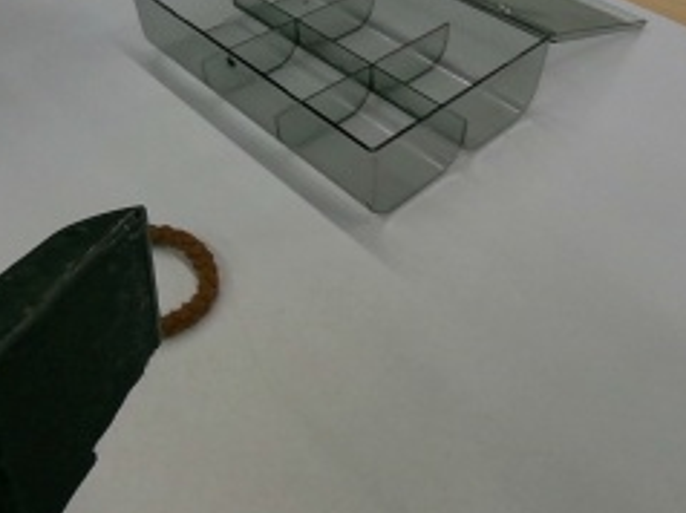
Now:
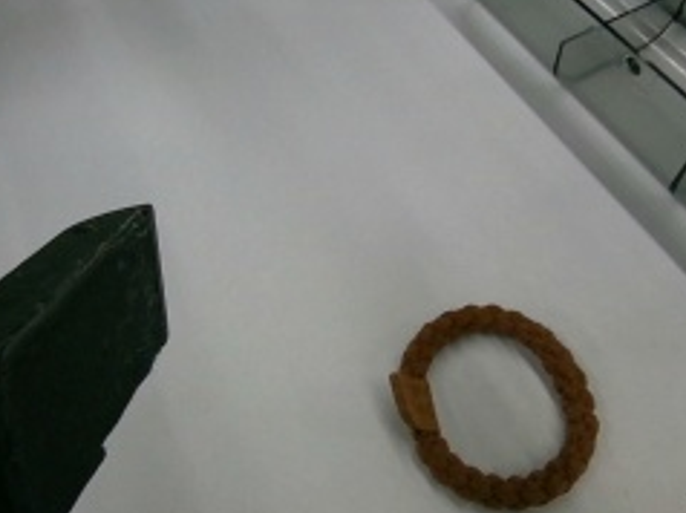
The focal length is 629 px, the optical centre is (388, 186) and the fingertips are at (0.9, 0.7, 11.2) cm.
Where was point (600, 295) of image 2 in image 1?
[234, 212]
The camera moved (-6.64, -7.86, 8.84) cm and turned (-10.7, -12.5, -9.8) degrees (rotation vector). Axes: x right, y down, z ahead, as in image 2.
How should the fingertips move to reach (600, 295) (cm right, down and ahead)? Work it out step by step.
In image 1: (234, 212)
Lens distortion: small
Corrected for the turn = (234, 212) rotated by (10.7, 12.5, 9.8) degrees = (381, 80)
Shift in x = 381 - 600 = -219 px
Pixels from centre = 381 - 388 = -7 px
Depth = (focal length * move right - pixels from centre * move ahead) / shift = (629 * (-6.64) - (-7) * 8.84) / (-219) = (-4176.56 - (-61.88)) / (-219) = -4114.68 / (-219) = 18.8 cm
Right of the camera = (x - centre x) * depth / focal length = (600 - 388) * 18.8 / 629 = 6.3 cm
Down from the camera = (y - centre y) * depth / focal length = (295 - 186) * 18.8 / 629 = 3.3 cm
Offset = (right, down, depth) - fingertips = (6.3, 3.3, 18.8) - (0.9, 0.7, 11.2) = (5.4, 2.6, 7.6) cm
Between the fingers? no
